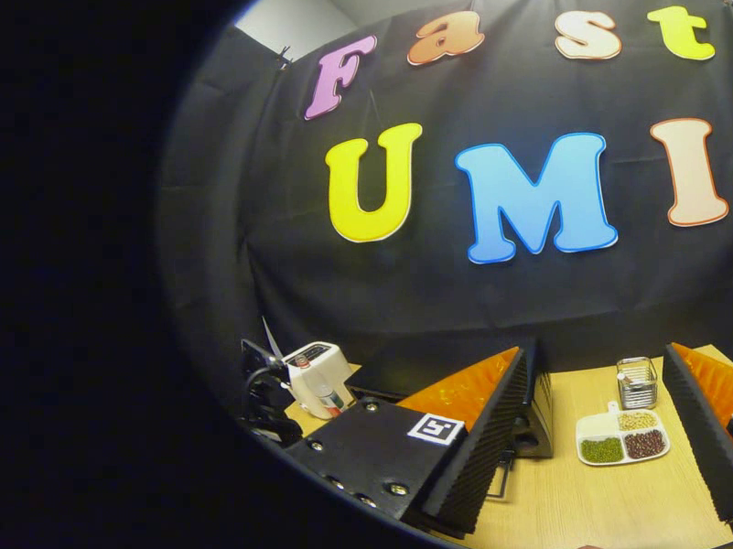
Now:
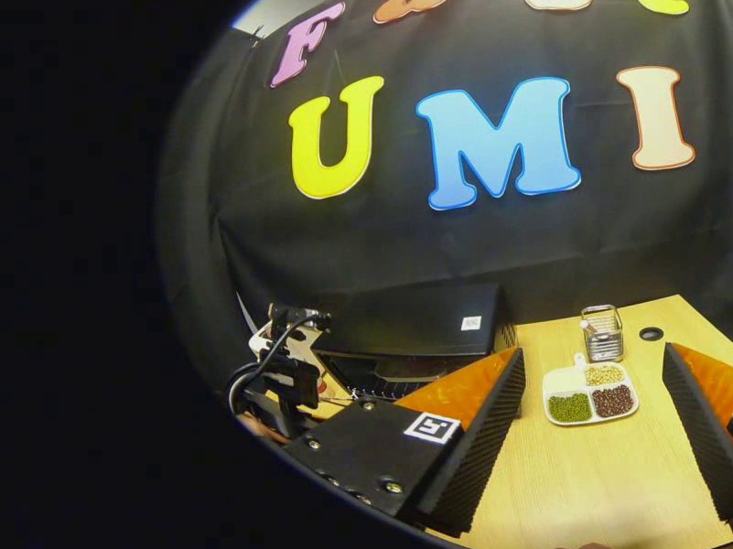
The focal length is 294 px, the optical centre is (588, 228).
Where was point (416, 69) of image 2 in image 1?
[454, 117]
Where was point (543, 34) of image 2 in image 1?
[576, 86]
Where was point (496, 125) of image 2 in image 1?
[534, 182]
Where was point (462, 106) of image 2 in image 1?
[501, 161]
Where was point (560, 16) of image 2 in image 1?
[592, 65]
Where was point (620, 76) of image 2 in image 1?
[654, 130]
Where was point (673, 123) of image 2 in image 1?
[706, 177]
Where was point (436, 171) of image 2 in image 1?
[475, 225]
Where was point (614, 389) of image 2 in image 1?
[646, 433]
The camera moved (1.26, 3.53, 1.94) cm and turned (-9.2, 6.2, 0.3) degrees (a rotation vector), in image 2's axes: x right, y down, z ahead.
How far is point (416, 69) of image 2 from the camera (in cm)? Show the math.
Same point in image 1: (454, 117)
Lens distortion: too large to triangulate
Estimated depth ≈ 50.7 cm
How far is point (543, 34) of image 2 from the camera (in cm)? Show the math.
Same point in image 1: (576, 86)
Lens distortion: too large to triangulate
Estimated depth ≈ 55.8 cm
